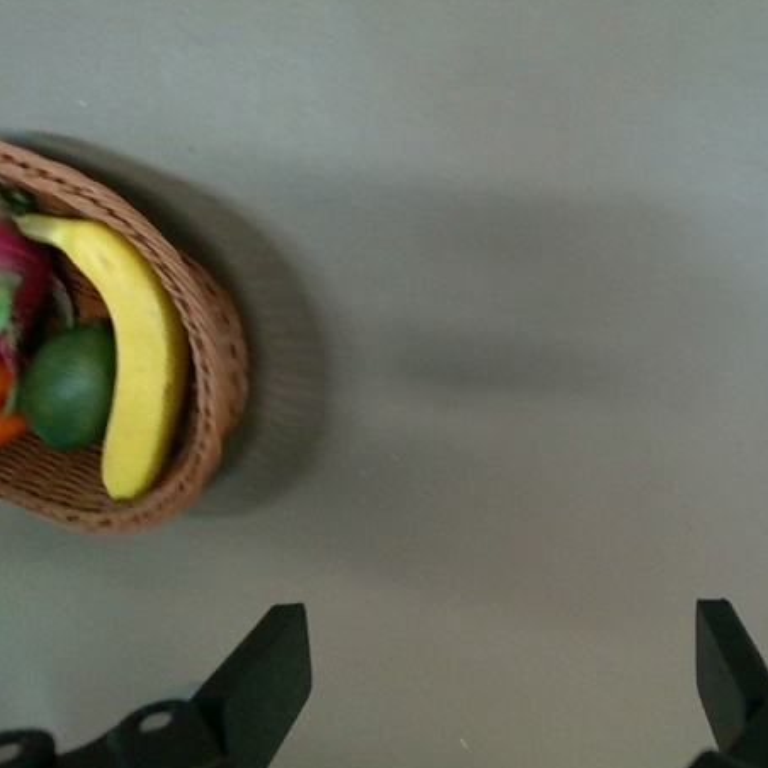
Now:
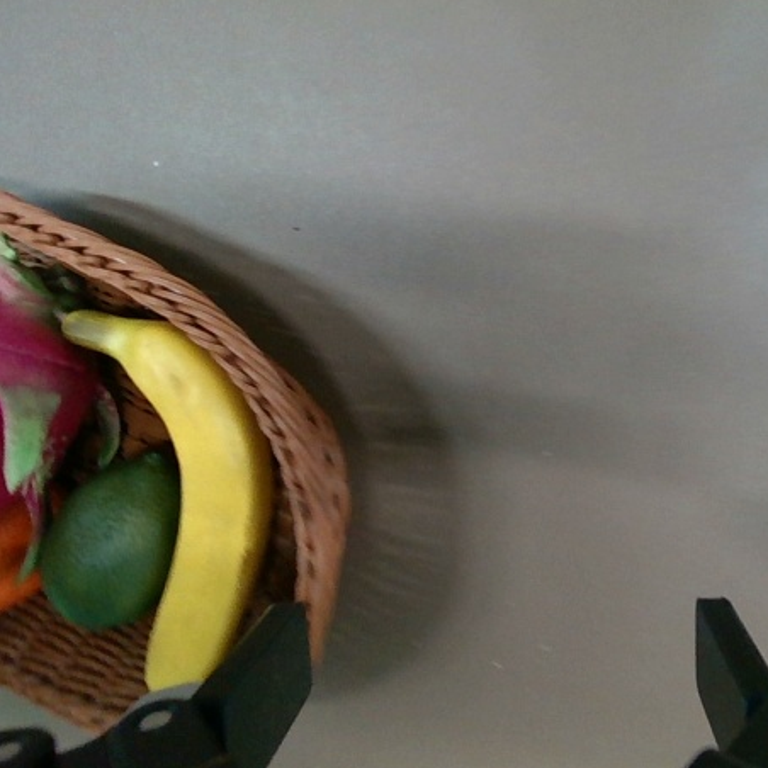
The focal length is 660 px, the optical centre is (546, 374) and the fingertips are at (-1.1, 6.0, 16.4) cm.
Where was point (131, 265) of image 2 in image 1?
[62, 174]
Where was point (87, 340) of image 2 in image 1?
[37, 235]
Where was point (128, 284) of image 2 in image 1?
[61, 189]
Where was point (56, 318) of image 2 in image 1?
[13, 220]
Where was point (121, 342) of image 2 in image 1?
[62, 235]
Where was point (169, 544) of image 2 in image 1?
[111, 383]
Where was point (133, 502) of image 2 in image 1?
[83, 351]
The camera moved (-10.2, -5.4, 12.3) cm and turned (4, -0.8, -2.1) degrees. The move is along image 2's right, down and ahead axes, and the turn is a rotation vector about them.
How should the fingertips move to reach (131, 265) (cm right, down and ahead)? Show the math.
In image 1: (62, 174)
Lens distortion: small
Without the rotation = (62, 174) rotated by (-4, 0.8, 2.1) degrees = (92, 208)
Disparity in y = 208 − 265 = -57 px
Pixels from centre = 208 − 374 = -166 px
Depth = (focal length × move down − pixels from centre × move ahead) ÷ disparity = (660 × (-5.4) − (-166) × 12.3) ÷ (-57) = (-3564 − (-2041.8)) ÷ (-57) = -1522.2 ÷ (-57) = 26.7 cm
Right of the camera ≈ -17.0 cm
Down from the camera ≈ -4.5 cm
From the fingertips = (right, down, depth) − fingertips = (-17.0, -4.5, 26.7) − (-1.1, 6.0, 16.4) = (-15.9, -10.5, 10.3) cm
Between the fingers? no
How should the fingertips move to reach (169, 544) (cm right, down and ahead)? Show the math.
In image 1: (111, 383)
Lens distortion: small
Without the rotation = (111, 383) rotated by (-4, 0.8, 2.1) degrees = (122, 413)
Disparity in y = 413 − 544 = -131 px
Pixels from centre = 413 − 374 = 39 px
Depth = (focal length × move down − pixels from centre × move ahead) ÷ disparity = (660 × (-5.4) − 39 × 12.3) ÷ (-131) = (-3564 − 479.7) ÷ (-131) = -4043.7 ÷ (-131) = 30.9 cm
Right of the camera ≈ -17.9 cm
Down from the camera ≈ 8.0 cm
From the fingertips = (right, down, depth) − fingertips = (-17.9, 8.0, 30.9) − (-1.1, 6.0, 16.4) = (-16.8, 2.0, 14.5) cm
Between the fingers? no
